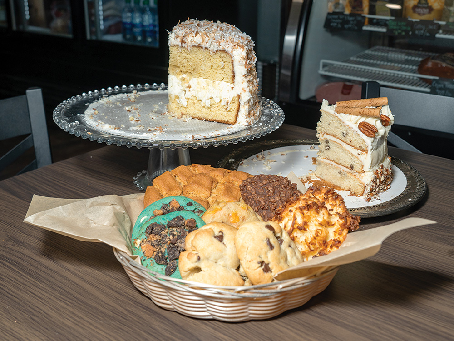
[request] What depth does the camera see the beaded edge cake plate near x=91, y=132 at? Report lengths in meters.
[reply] The beaded edge cake plate near x=91, y=132 has a depth from the camera of 0.981m.
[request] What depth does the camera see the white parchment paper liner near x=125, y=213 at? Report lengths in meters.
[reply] The white parchment paper liner near x=125, y=213 has a depth from the camera of 0.859m.
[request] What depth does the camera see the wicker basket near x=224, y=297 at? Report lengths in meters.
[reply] The wicker basket near x=224, y=297 has a depth from the camera of 0.730m.
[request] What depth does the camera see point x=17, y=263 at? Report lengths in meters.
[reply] Point x=17, y=263 has a depth from the camera of 0.858m.
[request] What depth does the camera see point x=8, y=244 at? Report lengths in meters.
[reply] Point x=8, y=244 has a depth from the camera of 0.894m.
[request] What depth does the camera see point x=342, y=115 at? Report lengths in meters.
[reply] Point x=342, y=115 has a depth from the camera of 1.076m.
